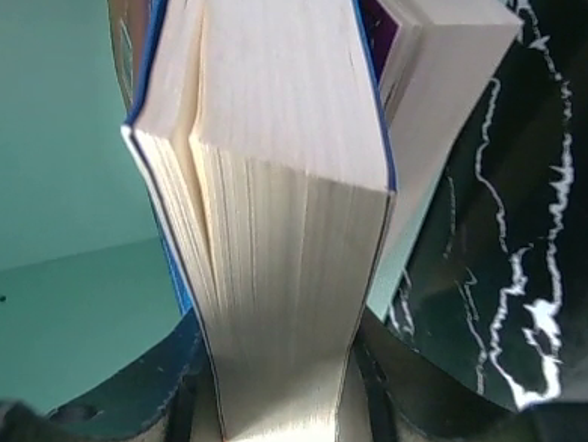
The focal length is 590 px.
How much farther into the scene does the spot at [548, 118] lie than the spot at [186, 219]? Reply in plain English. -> 6.0cm more distance.
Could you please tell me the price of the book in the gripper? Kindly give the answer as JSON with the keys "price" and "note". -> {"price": null, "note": "I can't tell the price of the book from this photo."}
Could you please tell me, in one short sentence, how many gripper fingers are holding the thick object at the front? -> Two gripper fingers are holding it.
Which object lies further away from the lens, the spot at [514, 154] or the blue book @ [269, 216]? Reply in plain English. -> The spot at [514, 154] is more distant.
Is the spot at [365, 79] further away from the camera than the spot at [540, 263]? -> no
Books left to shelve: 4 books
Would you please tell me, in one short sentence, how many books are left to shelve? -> There are 4 books left to shelve.
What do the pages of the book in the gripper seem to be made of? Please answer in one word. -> Paper
